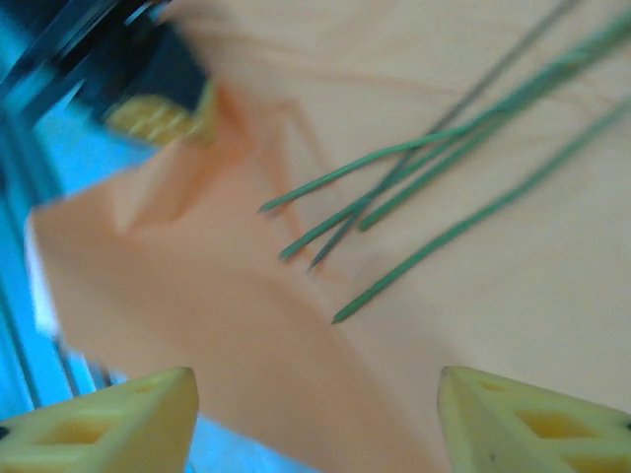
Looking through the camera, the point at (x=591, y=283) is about 9.1in away.
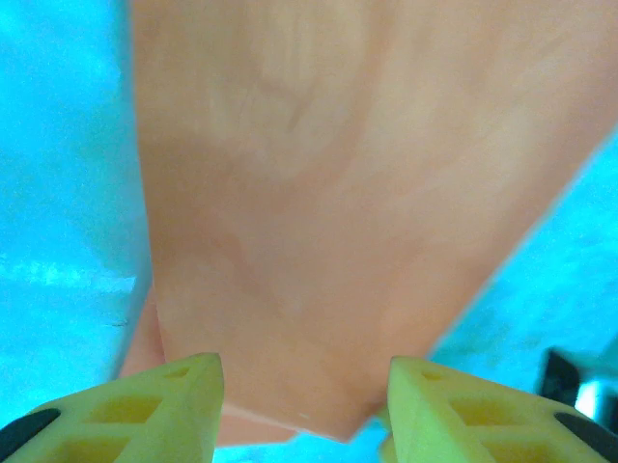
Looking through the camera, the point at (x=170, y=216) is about 5.3in away.
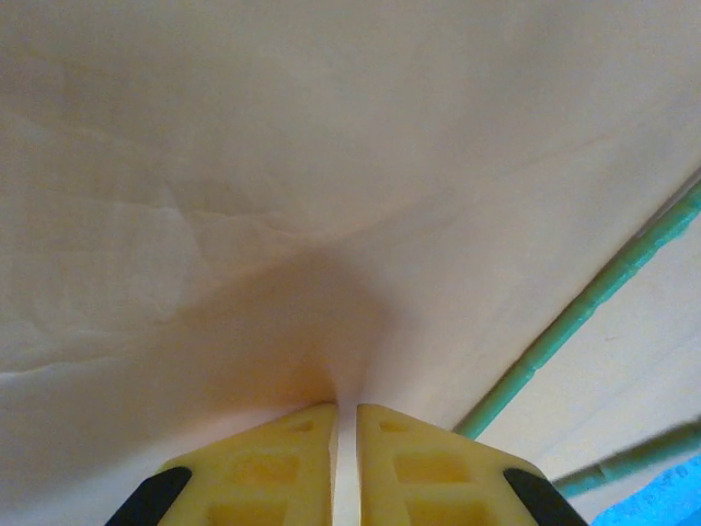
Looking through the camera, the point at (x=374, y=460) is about 2.6in away.
